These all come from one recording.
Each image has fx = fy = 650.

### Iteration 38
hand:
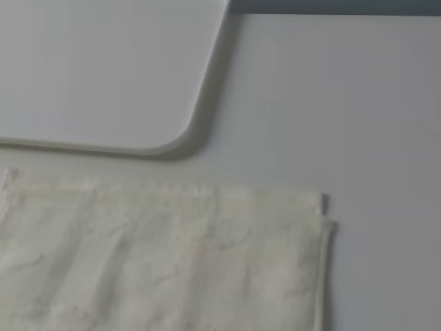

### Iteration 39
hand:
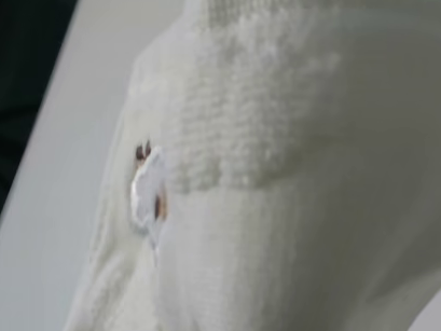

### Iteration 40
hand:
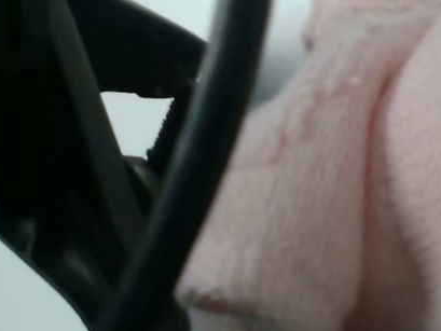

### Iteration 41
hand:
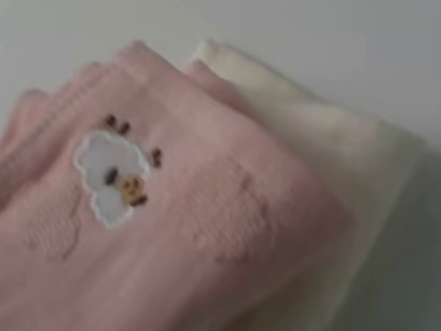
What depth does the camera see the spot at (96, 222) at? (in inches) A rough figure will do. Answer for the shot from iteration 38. Around 18 inches
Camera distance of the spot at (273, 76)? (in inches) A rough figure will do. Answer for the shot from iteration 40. Around 9 inches
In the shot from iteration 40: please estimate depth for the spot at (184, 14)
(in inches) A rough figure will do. Around 11 inches
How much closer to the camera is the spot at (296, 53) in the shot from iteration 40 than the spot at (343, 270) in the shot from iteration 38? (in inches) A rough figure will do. 8 inches
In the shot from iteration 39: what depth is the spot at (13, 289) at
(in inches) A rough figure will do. Around 25 inches
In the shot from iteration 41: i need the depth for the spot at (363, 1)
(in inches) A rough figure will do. Around 12 inches
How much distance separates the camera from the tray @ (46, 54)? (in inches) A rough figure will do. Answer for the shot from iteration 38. Around 24 inches
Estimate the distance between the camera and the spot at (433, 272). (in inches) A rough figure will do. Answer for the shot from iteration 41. Around 10 inches
